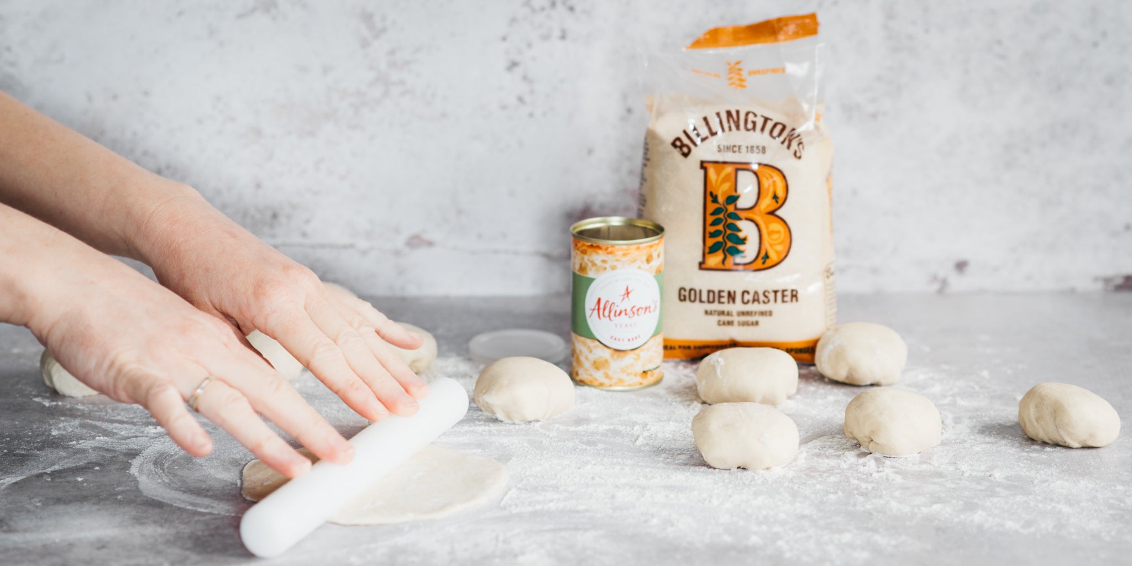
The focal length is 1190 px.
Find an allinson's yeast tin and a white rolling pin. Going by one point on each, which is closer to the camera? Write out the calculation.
Allinson's yeast tin: pixel (616, 302), depth ≈ 77.6 cm
White rolling pin: pixel (351, 477), depth ≈ 62.0 cm
Compare the depths: 62.0 < 77.6
Answer: white rolling pin
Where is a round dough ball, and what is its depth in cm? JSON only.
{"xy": [745, 436], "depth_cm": 66.8}
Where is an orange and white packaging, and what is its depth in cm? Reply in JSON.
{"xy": [743, 190], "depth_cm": 83.2}
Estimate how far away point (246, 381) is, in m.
0.61
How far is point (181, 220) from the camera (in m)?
0.73
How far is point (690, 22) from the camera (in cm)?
93.1
